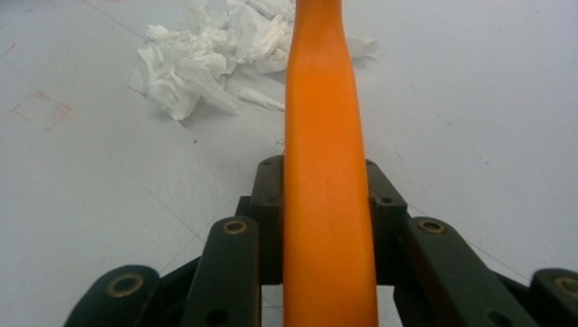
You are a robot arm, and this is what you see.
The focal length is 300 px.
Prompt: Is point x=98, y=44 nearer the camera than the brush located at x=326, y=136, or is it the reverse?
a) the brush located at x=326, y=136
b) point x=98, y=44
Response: a

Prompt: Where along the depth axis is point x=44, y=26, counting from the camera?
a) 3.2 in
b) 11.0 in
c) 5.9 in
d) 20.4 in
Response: b

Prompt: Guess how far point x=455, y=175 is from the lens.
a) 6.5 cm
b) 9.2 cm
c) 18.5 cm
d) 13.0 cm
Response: c

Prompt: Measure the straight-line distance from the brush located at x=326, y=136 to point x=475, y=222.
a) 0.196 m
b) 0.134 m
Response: b

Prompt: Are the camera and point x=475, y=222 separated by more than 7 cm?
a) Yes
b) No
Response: a

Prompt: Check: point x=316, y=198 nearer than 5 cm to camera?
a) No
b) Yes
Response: a

